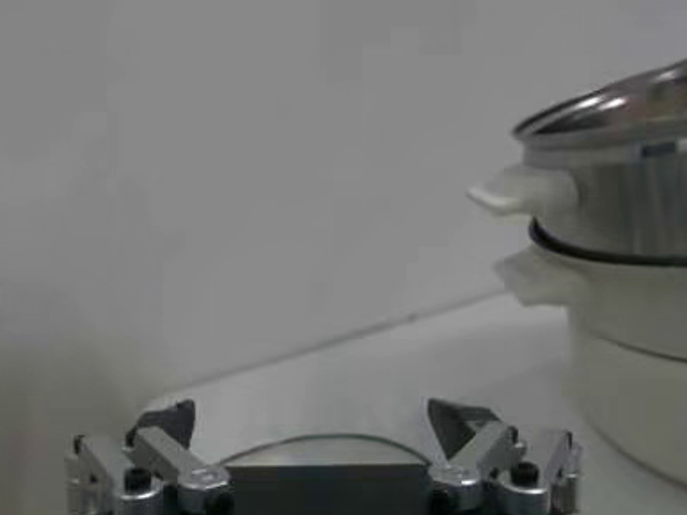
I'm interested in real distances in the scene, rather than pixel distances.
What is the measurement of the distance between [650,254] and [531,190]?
69 millimetres

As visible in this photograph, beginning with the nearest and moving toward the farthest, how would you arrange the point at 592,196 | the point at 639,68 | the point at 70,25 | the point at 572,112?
the point at 592,196 → the point at 572,112 → the point at 70,25 → the point at 639,68

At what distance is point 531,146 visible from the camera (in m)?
0.362

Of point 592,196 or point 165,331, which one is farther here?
point 165,331

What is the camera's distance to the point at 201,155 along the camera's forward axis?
0.673 metres

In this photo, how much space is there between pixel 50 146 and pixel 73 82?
80mm

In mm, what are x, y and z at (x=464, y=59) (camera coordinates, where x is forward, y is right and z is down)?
(668, 131, -218)

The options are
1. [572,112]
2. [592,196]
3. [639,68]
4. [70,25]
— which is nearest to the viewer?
[592,196]

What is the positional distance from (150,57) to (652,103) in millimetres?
499

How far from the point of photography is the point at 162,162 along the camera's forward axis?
2.207 ft

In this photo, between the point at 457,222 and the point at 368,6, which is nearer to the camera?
the point at 368,6

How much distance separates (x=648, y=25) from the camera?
67.1cm

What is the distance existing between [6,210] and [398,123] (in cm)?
48.2

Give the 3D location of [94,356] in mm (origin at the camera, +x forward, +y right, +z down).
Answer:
(719, -321, 127)

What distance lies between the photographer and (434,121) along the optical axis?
682 mm

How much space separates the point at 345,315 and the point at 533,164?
403mm

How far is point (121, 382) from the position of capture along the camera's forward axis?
2.391ft

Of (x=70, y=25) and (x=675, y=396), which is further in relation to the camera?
(x=70, y=25)

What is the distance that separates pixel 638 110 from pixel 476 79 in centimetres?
22.6

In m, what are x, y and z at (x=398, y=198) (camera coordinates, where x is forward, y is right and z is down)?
(0.699, 0.062, -0.069)

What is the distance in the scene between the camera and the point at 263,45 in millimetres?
652

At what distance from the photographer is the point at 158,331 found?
0.717 metres

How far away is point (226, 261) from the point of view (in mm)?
703
